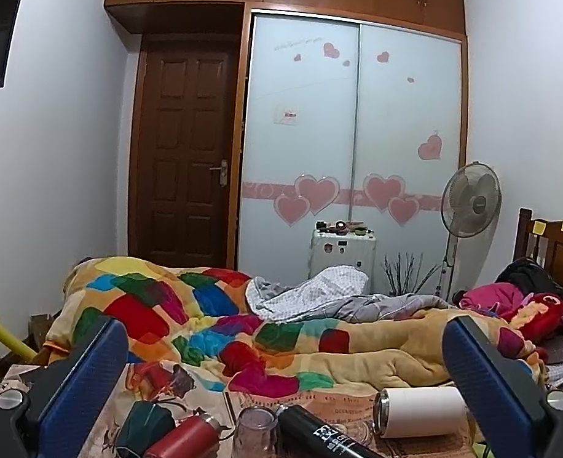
How far does the camera sit from the dark green cup located at column 144, row 423 in m? Round it. Digits only.
0.5

Which is the more faraway one, the red flask located at column 181, row 441 or the point at column 80, row 40?
point at column 80, row 40

Next, the distance between the colourful quilt located at column 235, row 327 and the red flask located at column 181, row 441. In m, please. Round it. Digits only.
0.6

Distance to the colourful quilt located at column 235, row 327 exceeds distance to the white cup located at column 420, row 411 by how much in m? Round it. Digits only.
0.6

Could you figure out which of the point at column 187, row 212 and the black flask located at column 337, row 450 is farther away?
point at column 187, row 212

Which is closer to the camera if you compare the point at column 47, row 72 and the point at column 448, row 243?
point at column 47, row 72

Distance from the white cup located at column 420, row 411 to the dark green cup located at column 144, row 423 in m? Round it. Digits only.
0.4

